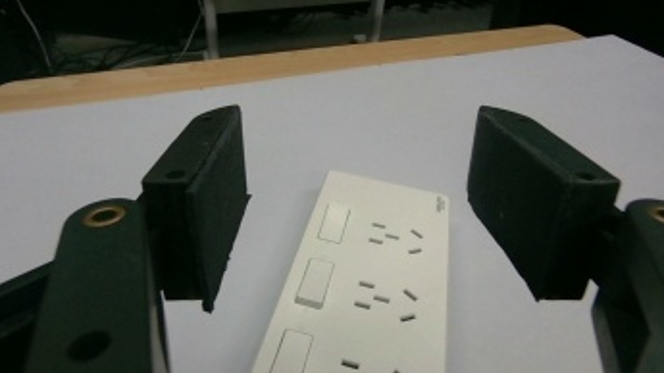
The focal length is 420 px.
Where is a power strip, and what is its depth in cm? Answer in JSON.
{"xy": [355, 333], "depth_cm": 20.3}
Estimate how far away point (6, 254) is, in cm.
25.2
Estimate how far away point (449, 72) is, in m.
0.494
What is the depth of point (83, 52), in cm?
191.4
